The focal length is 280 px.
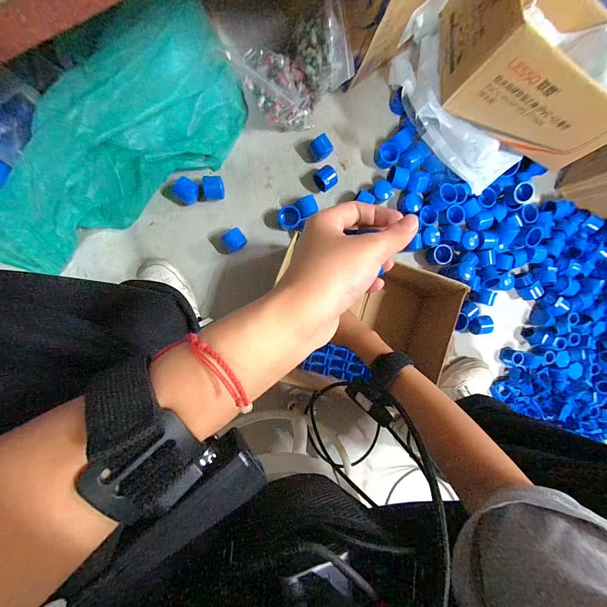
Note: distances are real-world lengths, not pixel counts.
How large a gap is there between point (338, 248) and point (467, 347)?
0.567 m

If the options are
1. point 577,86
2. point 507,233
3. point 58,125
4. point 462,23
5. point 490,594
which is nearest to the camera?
point 490,594

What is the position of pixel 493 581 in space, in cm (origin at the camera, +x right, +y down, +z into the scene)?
(13.5, 19.8, 20.0)

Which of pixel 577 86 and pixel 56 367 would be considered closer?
pixel 56 367

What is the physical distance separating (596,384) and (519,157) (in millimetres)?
516

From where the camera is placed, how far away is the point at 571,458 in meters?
0.336

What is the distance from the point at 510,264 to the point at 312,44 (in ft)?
1.749

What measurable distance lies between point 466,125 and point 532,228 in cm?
24.3

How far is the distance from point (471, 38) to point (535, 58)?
95mm

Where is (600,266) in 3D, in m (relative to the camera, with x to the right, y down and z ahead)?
(0.628, -0.079, 0.593)

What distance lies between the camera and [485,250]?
56.3 cm

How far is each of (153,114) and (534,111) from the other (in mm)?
557

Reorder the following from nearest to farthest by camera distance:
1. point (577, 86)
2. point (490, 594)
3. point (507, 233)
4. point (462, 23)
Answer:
point (490, 594)
point (577, 86)
point (462, 23)
point (507, 233)

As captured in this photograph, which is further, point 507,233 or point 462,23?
point 507,233

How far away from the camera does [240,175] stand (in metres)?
0.501

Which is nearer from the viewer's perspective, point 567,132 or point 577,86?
point 577,86

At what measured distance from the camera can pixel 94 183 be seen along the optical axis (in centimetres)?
37.8

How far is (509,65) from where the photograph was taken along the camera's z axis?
1.206 feet

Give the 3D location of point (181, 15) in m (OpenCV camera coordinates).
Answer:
(-0.159, -0.375, 0.366)

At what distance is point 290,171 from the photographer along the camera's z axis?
51.9 cm

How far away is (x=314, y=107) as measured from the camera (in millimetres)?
504

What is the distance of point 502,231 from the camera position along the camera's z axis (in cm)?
56.7

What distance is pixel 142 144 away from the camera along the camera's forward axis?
395 millimetres
